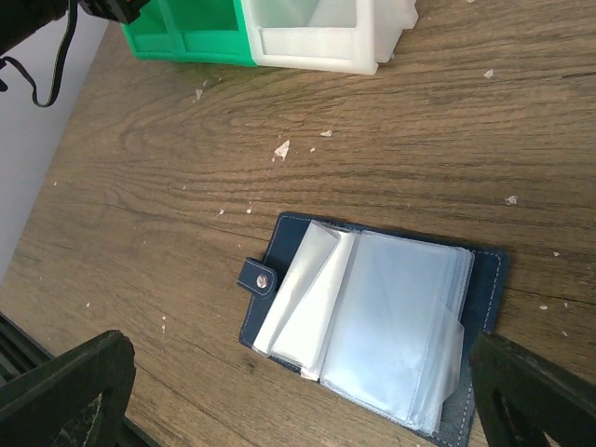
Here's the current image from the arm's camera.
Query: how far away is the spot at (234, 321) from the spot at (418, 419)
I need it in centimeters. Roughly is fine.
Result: Looks like 15cm.
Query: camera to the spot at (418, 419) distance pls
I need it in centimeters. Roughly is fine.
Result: I'd say 18cm.
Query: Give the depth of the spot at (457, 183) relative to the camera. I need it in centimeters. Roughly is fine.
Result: Maybe 22cm.
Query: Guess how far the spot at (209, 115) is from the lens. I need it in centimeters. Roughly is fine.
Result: The camera is 38cm from the spot at (209, 115).
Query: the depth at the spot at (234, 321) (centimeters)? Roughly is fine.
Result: The camera is 28cm from the spot at (234, 321).
